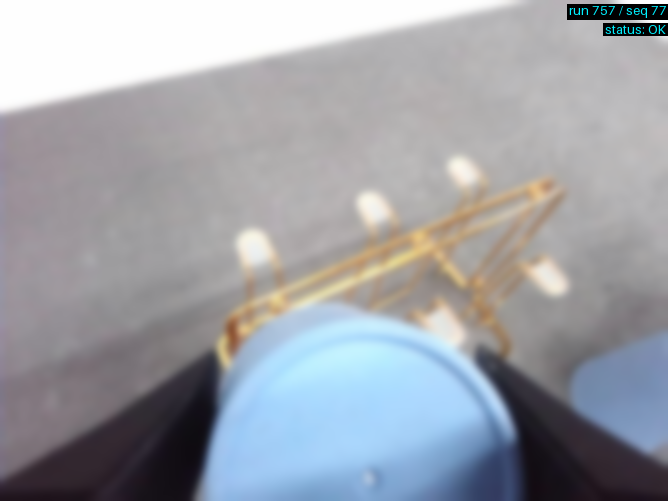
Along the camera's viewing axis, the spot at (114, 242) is 17.6 inches out.
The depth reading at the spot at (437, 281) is 18.4 inches.
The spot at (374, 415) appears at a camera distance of 3.4 inches.
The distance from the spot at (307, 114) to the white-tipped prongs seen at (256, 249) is 12.9 inches.
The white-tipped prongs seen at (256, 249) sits 11.6 inches from the camera.
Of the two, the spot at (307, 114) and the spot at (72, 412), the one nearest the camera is the spot at (72, 412).
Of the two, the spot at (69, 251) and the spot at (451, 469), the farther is the spot at (69, 251).
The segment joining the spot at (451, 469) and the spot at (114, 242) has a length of 17.1 inches.
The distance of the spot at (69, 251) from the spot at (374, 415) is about 17.3 inches.
